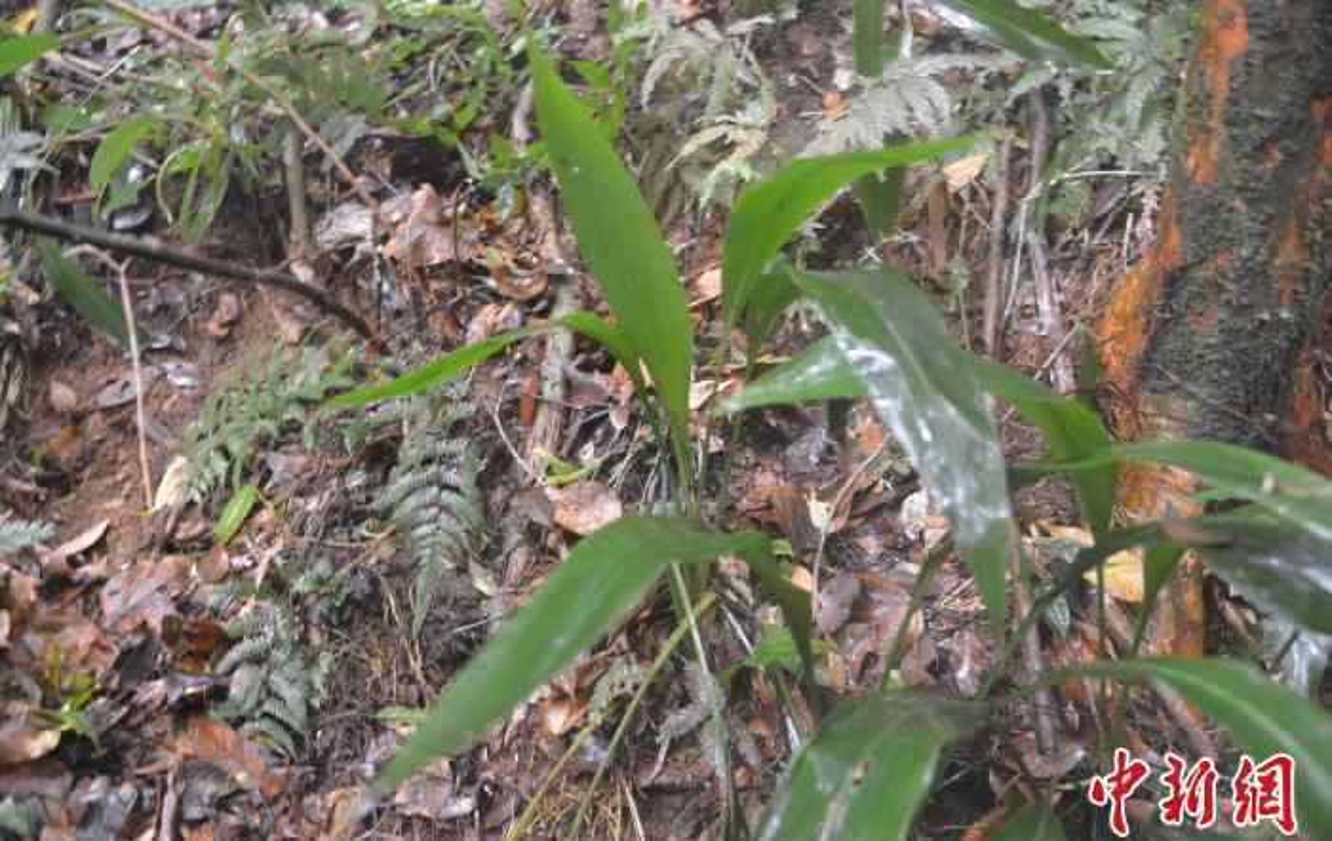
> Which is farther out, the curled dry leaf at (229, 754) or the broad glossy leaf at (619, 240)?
The curled dry leaf
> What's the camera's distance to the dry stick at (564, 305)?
1.52 m
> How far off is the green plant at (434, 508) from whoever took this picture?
1.36 m
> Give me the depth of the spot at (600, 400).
1.44 m
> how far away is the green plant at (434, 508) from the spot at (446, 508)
0.01 m
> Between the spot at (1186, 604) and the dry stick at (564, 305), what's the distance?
0.64 m
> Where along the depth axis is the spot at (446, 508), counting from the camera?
1.36 m
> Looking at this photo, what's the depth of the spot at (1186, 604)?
1.20 m
